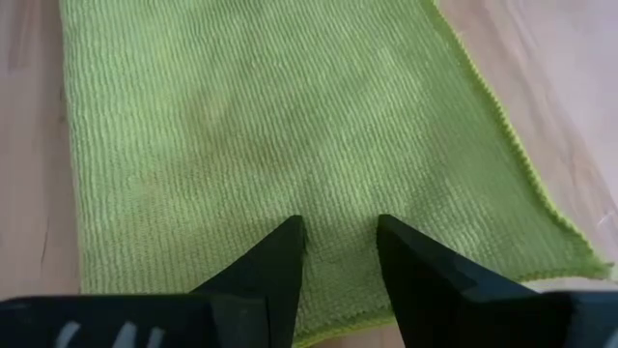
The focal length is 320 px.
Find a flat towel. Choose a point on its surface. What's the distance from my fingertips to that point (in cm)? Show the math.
Where the fingertips would meet: at (343, 228), depth ~ 10.9 cm
Flat towel: at (279, 126), depth ~ 11.9 cm
Forward = object depth - fingertip depth = 11.9 - 10.9 = 1.0 cm
Right of the fingertips ~ -2.3 cm
Down from the fingertips ~ -3.7 cm
Total distance = sqrt(forward**2 + right**2 + down**2) = sqrt(1.0**2 + (-2.3)**2 + (-3.7)**2) = 4.5 cm
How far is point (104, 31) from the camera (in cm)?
12.8
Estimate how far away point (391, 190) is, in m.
0.11
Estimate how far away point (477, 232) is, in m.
0.11
